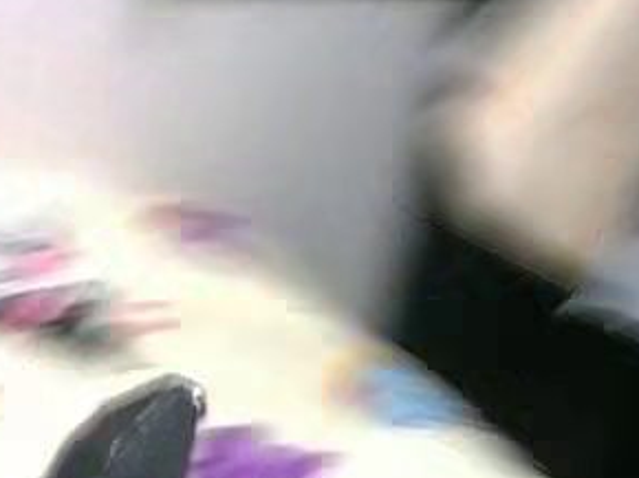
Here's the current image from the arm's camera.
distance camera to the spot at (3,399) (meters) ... 0.663
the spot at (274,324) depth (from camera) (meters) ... 0.845
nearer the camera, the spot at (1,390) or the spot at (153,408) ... spot at (153,408)
